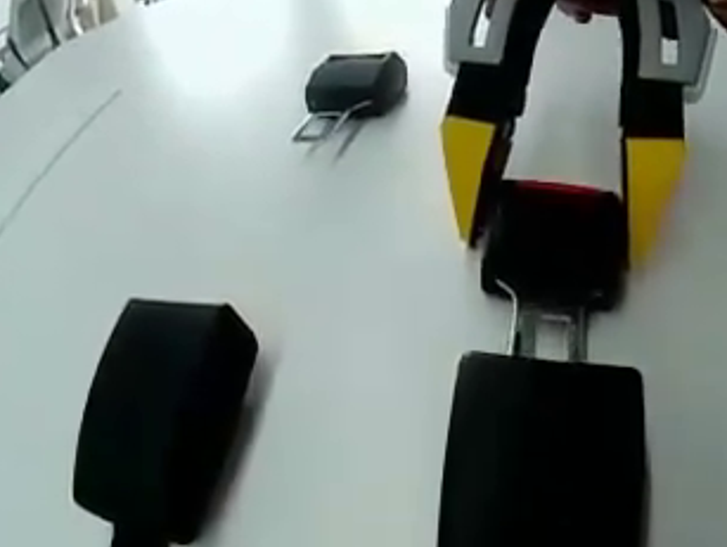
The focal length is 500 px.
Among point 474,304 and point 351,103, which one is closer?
point 474,304

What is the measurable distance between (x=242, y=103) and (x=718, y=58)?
345 millimetres

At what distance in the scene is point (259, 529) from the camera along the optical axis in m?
0.131

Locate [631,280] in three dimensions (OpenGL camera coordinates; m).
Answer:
(0.095, 0.000, -0.162)

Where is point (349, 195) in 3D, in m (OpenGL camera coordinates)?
(-0.007, 0.034, -0.220)

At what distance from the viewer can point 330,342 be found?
0.555ft

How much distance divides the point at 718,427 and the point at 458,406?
0.085 meters

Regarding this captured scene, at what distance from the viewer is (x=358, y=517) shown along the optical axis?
12.8 centimetres

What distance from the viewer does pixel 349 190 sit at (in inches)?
8.75

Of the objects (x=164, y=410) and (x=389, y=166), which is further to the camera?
(x=389, y=166)

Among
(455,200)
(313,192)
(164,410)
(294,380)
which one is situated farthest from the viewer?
(313,192)

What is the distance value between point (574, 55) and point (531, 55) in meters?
0.146

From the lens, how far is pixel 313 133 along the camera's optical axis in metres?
0.262

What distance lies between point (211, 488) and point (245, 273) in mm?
86

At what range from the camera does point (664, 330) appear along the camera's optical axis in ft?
0.479

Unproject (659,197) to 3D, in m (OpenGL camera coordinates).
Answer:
(0.100, 0.030, -0.152)

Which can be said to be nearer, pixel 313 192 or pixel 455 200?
pixel 455 200

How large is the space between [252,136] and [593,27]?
26.5cm

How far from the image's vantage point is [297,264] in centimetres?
19.7

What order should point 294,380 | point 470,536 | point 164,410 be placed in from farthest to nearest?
point 294,380 > point 164,410 > point 470,536

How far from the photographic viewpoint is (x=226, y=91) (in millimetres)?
331

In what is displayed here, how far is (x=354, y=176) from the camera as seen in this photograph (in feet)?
0.751

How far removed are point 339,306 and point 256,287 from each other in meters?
0.037
